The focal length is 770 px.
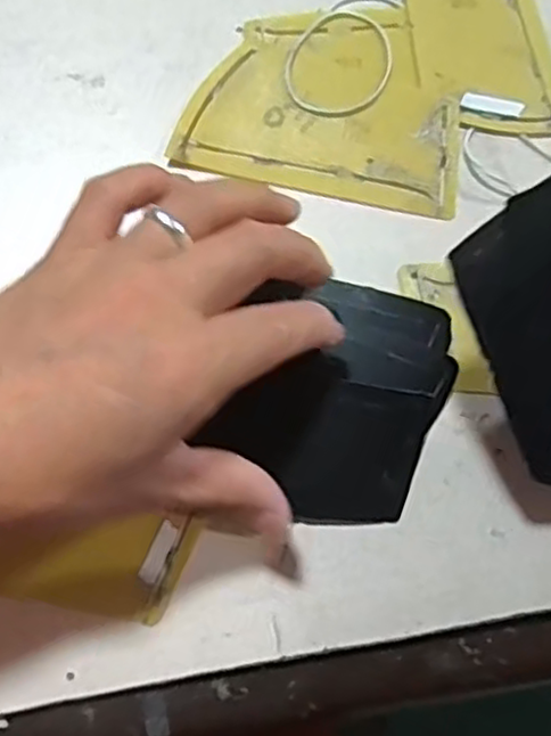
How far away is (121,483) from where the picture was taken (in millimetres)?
225

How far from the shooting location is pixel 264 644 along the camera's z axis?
294 millimetres

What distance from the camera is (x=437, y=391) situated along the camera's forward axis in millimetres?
313

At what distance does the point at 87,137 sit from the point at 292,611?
22.1 cm

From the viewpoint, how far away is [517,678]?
303 mm

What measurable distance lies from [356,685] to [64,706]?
11.3 centimetres

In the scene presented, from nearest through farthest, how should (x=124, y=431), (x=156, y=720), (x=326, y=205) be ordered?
(x=124, y=431) → (x=156, y=720) → (x=326, y=205)

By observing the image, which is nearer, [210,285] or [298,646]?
[210,285]

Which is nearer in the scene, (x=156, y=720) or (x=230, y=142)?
(x=156, y=720)

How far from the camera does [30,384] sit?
21.2cm

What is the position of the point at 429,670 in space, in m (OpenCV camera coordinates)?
(0.060, 0.119, 0.302)

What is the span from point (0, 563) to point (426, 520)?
16.8cm

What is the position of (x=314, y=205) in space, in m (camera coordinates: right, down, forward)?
(0.017, -0.070, 0.334)

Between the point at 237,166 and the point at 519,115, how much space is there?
128 mm

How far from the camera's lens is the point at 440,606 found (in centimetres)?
29.9

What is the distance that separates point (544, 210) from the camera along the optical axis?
0.836 feet

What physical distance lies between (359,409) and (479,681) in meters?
0.117

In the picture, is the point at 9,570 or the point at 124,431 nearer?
the point at 124,431

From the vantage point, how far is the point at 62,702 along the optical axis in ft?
0.938

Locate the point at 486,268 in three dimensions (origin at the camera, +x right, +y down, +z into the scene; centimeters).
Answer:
(7.2, -3.4, 26.5)

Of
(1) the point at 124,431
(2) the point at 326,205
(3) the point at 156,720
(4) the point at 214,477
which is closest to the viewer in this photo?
(1) the point at 124,431

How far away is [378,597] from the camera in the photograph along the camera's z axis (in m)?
0.299

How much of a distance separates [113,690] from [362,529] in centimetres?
11.4
